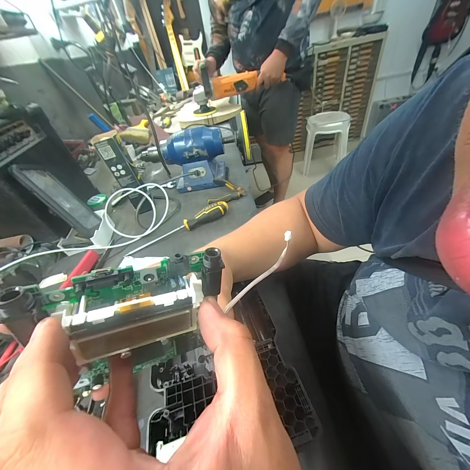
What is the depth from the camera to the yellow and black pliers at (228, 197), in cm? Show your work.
Edge pixels: (207, 200), (245, 195)
True size across the line of sight ≈ 10.0 cm
Size in pixels = √((245 - 207)² + (200 - 195)²) = 38 px
Focal length ≈ 210 px
Distance = focal length × true size / size in pixels = 210 × 10.0 / 38 = 55.3 cm
